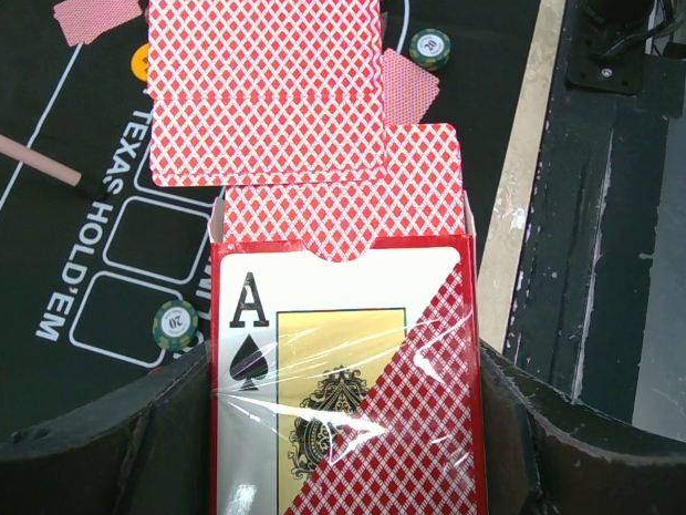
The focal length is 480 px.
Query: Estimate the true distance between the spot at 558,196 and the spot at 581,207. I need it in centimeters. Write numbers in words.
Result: two centimetres
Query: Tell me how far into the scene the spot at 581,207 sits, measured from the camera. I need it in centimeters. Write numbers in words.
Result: forty-two centimetres
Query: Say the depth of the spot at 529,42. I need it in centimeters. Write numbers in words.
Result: forty-eight centimetres
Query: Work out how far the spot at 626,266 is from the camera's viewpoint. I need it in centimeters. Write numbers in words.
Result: forty centimetres
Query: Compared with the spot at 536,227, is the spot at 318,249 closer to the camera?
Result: yes
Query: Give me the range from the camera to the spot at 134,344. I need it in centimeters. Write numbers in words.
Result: forty-four centimetres
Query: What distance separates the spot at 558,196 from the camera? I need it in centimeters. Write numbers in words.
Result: forty-three centimetres
